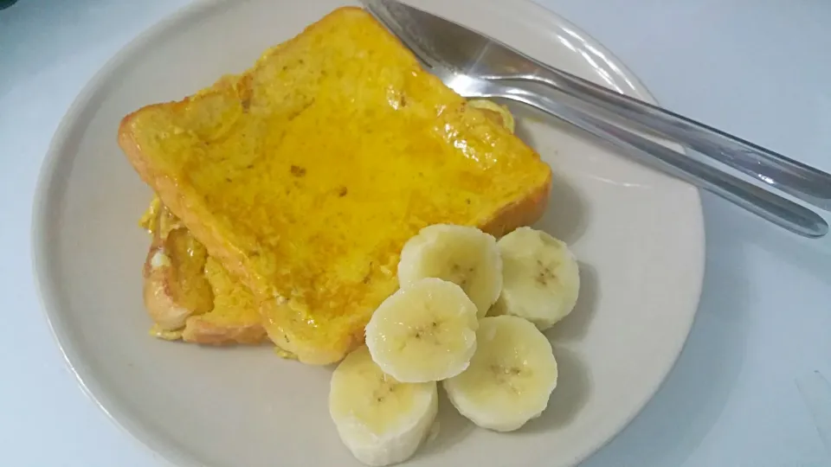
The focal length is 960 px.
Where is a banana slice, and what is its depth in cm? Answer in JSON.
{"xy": [505, 375], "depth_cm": 29.4}
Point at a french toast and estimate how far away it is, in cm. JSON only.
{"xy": [330, 176], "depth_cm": 33.3}
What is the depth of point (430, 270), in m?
0.304
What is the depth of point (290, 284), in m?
0.314
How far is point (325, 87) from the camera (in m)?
0.355
